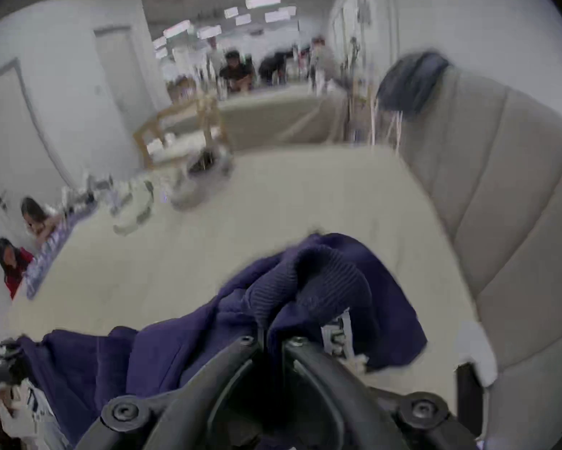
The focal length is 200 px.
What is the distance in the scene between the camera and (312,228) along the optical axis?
1.546 ft

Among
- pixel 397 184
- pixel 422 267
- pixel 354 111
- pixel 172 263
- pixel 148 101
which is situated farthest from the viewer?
pixel 148 101

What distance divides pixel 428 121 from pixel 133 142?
11.193ft

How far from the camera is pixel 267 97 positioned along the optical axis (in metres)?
1.69

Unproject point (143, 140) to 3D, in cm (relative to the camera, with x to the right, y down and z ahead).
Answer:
(-96.3, -61.7, 116.0)

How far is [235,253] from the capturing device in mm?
449

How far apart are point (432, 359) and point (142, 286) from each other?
625 millimetres

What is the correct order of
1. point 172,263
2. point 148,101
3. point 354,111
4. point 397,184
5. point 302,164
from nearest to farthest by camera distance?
point 172,263
point 397,184
point 302,164
point 354,111
point 148,101

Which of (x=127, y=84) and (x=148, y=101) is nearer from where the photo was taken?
(x=127, y=84)

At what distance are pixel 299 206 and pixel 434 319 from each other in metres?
0.41

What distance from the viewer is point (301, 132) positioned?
1.77 meters

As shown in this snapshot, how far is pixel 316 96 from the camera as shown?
60.05 inches

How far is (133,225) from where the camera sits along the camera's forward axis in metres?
0.60

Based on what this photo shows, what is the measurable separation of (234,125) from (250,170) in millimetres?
1312

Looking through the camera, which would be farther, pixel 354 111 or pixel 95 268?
pixel 354 111

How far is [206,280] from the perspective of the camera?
0.41 metres

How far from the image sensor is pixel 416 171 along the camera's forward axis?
535 mm

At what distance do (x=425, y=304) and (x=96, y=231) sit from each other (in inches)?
43.94

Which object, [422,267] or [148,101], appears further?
[148,101]

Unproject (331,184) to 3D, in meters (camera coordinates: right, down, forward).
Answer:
(0.148, -0.119, 0.585)

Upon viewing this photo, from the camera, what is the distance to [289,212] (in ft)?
1.71

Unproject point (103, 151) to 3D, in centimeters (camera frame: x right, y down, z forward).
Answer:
(-226.0, -99.4, 185.9)

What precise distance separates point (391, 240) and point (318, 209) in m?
0.20
